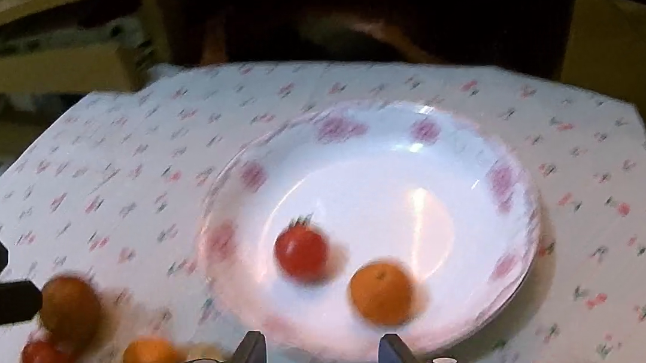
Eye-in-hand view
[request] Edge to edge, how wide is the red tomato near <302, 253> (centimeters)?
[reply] 3.0 centimeters
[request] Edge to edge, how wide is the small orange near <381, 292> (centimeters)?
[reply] 3.1 centimeters
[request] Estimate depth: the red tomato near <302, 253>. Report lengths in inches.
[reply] 8.7 inches
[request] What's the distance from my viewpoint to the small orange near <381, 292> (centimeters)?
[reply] 19.4 centimeters
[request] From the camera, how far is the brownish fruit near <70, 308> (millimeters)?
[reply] 212 millimeters
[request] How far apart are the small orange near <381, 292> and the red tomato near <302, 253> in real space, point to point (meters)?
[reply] 0.047 meters
